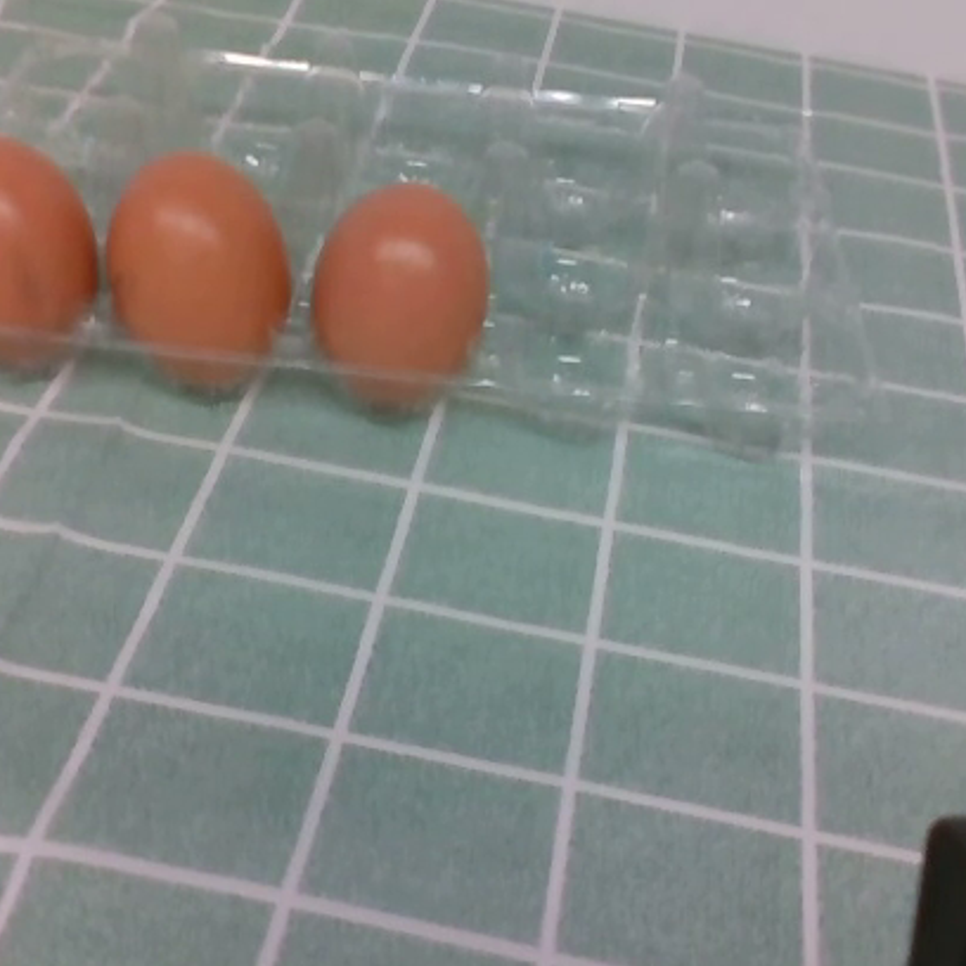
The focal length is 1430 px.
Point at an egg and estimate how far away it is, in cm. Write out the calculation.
Position in the image: (3, 245)
Edges: (2, 138), (2, 346)
Size in the image = 346 − 138 = 208 px
Real size ≈ 4.7 cm
Depth = focal length × real size / size in the image = 1430 × 4.7 / 208 = 32.3 cm
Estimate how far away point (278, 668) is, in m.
0.300
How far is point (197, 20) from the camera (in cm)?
51.2
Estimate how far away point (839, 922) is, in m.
0.271
